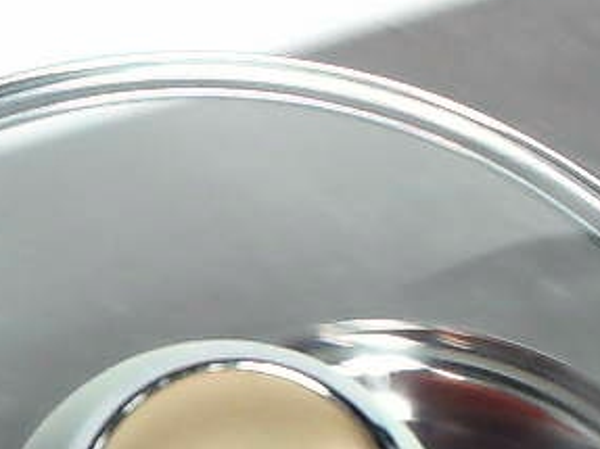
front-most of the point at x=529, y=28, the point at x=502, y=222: The point at x=502, y=222
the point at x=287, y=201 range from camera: 71.4 cm
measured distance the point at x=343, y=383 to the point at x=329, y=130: 67.2 cm
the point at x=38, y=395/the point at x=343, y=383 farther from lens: The point at x=38, y=395
